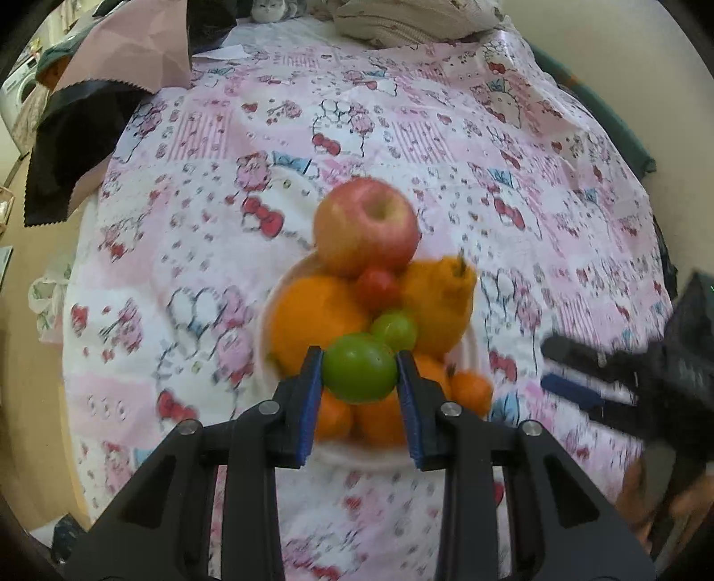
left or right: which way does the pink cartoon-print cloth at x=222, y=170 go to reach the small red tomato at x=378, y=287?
right

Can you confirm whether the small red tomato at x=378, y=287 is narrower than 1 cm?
no

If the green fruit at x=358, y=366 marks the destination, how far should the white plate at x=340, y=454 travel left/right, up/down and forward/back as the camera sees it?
right 1.3 cm, up 9.2 cm, back 6.9 cm

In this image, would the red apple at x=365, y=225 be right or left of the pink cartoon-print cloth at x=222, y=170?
right

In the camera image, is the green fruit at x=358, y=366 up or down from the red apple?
down

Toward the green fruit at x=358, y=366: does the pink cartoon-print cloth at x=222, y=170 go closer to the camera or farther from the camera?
closer

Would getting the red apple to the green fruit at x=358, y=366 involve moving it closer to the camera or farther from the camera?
closer

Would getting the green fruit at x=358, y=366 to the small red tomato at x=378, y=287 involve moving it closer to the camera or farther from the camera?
farther

